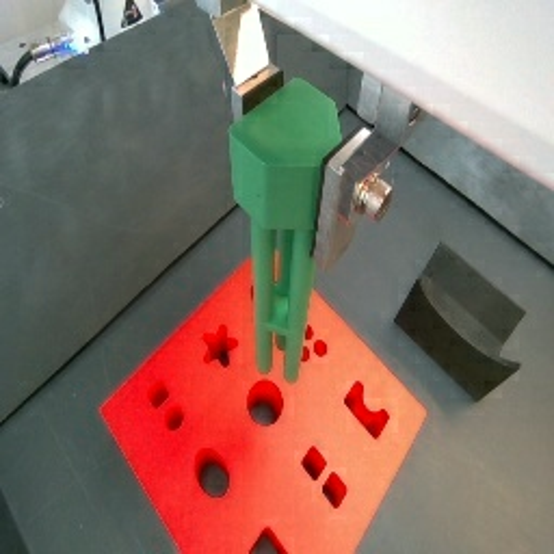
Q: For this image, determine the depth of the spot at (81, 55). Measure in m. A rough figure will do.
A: Somewhere near 0.37m.
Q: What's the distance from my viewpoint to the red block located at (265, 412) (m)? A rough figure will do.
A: I'd say 0.37m.
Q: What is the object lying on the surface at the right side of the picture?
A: A dark block with a curved cutout
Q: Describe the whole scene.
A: A metal gripper holds a green part with long prongs pointing down over a red board full of differently shaped holes. The board lies on a dark grey surface, with a dark block that has a curved cutout off to the right. Grey panels stand around the work area.
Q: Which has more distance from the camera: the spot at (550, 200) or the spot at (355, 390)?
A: the spot at (550, 200)
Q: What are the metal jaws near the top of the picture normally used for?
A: They are used for gripping and holding objects.
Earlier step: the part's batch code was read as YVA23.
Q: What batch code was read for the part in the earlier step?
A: The batch code was YVA23.
